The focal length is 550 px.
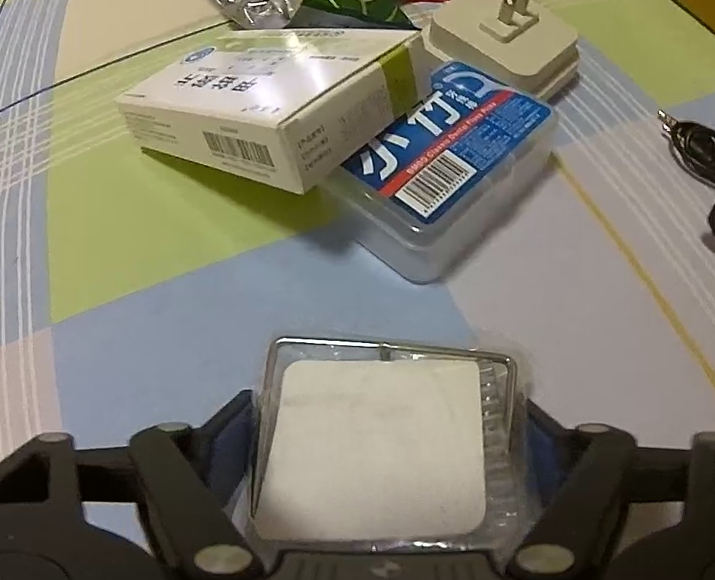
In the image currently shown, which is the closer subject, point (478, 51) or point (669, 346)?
point (669, 346)

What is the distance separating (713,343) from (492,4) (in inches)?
6.95

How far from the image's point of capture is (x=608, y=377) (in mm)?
170

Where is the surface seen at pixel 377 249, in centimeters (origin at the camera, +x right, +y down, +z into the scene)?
(0.7, -1.4, 19.7)

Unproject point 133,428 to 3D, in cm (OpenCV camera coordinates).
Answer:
(-7.7, 4.8, 17.5)

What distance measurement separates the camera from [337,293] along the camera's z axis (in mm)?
195

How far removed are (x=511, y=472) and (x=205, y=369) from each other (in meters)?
0.109

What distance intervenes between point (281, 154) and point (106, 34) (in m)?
0.237

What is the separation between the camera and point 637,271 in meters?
0.189

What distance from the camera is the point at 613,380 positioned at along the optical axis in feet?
0.554

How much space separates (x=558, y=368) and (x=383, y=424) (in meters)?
0.073

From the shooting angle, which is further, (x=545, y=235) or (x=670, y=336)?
(x=545, y=235)

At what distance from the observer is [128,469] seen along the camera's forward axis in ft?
0.296

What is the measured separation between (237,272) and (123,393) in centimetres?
6.2

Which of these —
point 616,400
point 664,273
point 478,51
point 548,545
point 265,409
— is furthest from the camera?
point 478,51

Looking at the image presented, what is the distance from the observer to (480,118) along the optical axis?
0.625 feet

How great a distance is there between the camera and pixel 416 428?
131 millimetres

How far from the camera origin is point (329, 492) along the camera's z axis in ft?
0.412

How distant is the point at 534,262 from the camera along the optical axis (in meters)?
0.195

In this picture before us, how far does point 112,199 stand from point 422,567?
0.218 metres

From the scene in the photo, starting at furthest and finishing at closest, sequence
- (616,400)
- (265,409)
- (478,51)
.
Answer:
(478,51)
(616,400)
(265,409)

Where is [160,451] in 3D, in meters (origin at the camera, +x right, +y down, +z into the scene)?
(-0.035, 0.029, 0.091)
